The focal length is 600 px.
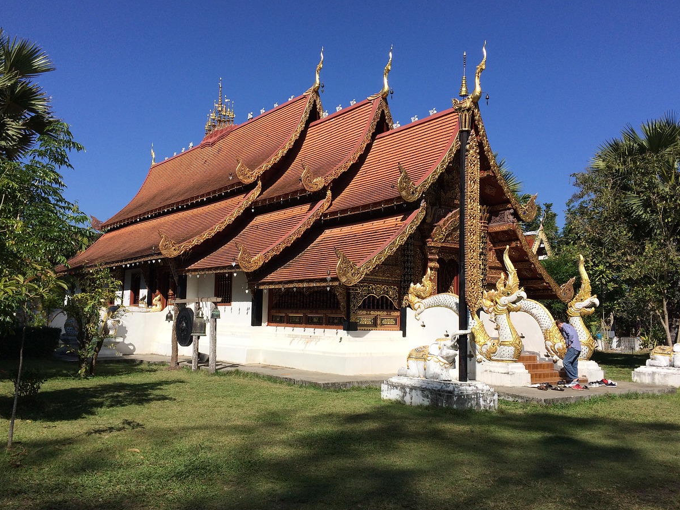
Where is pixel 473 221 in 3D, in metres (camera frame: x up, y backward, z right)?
(0.53, -9.60, 2.13)

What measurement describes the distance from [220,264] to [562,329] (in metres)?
7.75

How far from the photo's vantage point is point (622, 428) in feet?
25.2

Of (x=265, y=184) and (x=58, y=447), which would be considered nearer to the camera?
(x=58, y=447)

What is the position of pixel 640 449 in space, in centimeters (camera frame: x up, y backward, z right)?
(-208, -646, 322)

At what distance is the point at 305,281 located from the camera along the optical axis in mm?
12004

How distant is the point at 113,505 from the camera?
4393 millimetres

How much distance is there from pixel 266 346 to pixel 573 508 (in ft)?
33.6

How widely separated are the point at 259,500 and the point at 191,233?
12.4 meters

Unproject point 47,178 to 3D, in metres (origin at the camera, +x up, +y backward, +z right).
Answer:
(0.92, -7.24, -3.54)

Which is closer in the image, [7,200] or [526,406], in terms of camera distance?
[7,200]

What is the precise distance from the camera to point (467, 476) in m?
5.29

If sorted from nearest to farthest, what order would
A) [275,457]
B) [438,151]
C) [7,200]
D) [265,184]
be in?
1. [275,457]
2. [7,200]
3. [438,151]
4. [265,184]

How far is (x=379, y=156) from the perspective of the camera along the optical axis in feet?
48.9

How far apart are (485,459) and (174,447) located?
10.3 ft

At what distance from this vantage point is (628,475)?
5444 millimetres

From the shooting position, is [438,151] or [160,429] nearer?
[160,429]

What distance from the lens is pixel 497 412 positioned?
8.54m

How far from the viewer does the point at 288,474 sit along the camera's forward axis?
5.25 m

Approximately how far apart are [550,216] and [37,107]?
40.3m

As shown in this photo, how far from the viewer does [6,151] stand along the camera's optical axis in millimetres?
11965

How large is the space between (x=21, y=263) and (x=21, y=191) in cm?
100

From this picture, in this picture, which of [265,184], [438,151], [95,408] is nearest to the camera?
[95,408]
